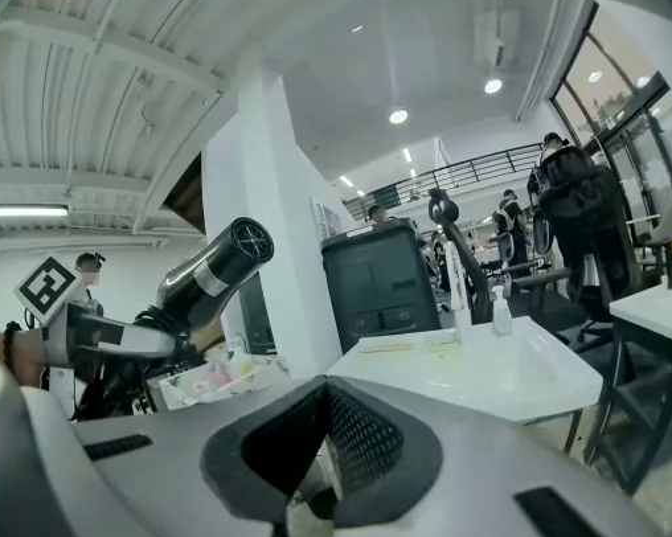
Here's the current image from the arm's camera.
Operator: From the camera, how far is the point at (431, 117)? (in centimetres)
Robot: The point at (431, 117) sits about 446.6 centimetres away.
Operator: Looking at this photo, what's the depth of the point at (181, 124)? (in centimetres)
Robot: About 138.2 centimetres from the camera.
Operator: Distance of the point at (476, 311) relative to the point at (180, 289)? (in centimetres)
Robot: It's about 106.6 centimetres.
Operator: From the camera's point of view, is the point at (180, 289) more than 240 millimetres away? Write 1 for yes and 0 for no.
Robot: 0
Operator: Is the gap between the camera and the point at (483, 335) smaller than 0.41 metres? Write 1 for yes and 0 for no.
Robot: 0
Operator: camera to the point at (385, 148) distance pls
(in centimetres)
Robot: It's about 531.6 centimetres away.
